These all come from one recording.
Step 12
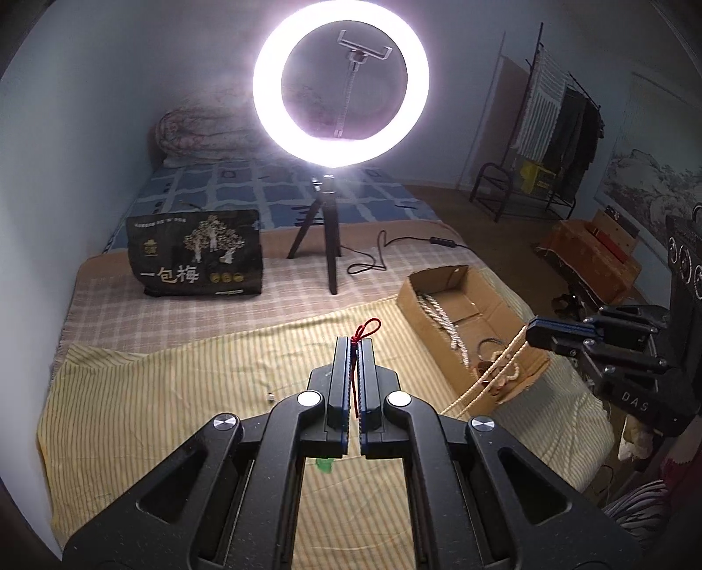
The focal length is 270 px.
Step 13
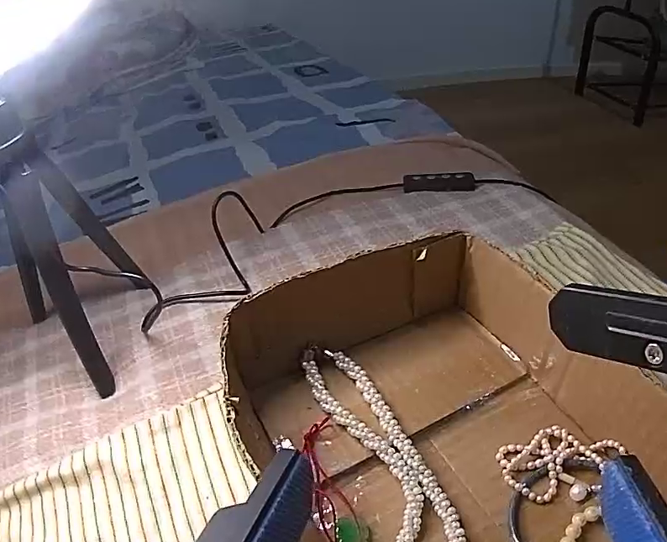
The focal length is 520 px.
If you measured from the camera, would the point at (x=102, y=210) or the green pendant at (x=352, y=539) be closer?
the green pendant at (x=352, y=539)
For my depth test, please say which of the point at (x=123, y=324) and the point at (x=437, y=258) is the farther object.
the point at (x=123, y=324)
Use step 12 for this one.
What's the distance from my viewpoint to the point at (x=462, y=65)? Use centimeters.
142.5 centimetres
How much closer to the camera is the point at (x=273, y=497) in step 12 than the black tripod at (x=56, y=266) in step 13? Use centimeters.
27.2 centimetres
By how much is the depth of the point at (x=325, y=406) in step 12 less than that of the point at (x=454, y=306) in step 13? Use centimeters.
26.8 centimetres
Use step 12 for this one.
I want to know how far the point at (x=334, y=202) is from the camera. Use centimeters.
43.7 centimetres
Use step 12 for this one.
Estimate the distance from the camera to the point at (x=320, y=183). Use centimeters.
41.3 centimetres
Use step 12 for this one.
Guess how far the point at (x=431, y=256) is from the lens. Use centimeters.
63.1 centimetres
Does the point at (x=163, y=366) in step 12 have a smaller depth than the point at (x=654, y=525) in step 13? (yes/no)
no
